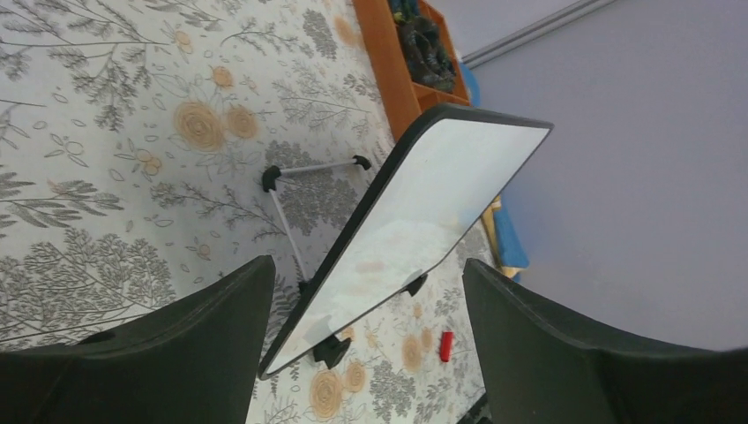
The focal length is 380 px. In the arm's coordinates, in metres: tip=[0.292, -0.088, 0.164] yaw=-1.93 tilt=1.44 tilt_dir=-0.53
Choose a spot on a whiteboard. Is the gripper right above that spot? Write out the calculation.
Whiteboard: pixel (463, 149)
Spot straight below the gripper: (175, 316)
Gap right in the image ≈ 0.051 m
Gap up in the image ≈ 0.076 m
Image right, in the arm's axes = (cos(yaw), sin(yaw)) = (cos(-1.93), sin(-1.93)) = (-0.352, -0.936)
Image up, in the arm's axes = (-sin(yaw), cos(yaw)) = (0.936, -0.352)
Move = gap right × image right + gap up × image up = 0.051 × (-0.352, -0.936) + 0.076 × (0.936, -0.352) = (0.053, -0.074) m
Goal = tip + move = (0.292, -0.088) + (0.053, -0.074) = (0.345, -0.162) m
Distance to move = √(0.053² + (-0.074)²) = 0.091 m
Lined up (within 0.02 m)? 0.091 ≥ 0.02, so no
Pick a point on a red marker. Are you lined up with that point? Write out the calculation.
Red marker: pixel (447, 335)
Spot straight below the gripper: (175, 316)
Gap right in the image ≈ 0.363 m
Gap up in the image ≈ 0.042 m, after correcting for the viewing angle (in raw pixels, the point is below the landing spot)
Image right, in the arm's axes = (cos(yaw), sin(yaw)) = (cos(-1.93), sin(-1.93)) = (-0.352, -0.936)
Image up, in the arm's axes = (-sin(yaw), cos(yaw)) = (0.936, -0.352)
Move = gap right × image right + gap up × image up = 0.363 × (-0.352, -0.936) + 0.042 × (0.936, -0.352) = (-0.088, -0.355) m
Goal = tip + move = (0.292, -0.088) + (-0.088, -0.355) = (0.204, -0.443) m
Distance to move = √((-0.088)² + (-0.355)²) = 0.366 m
Lined up (within 0.02 m)? 0.366 ≥ 0.02, so no
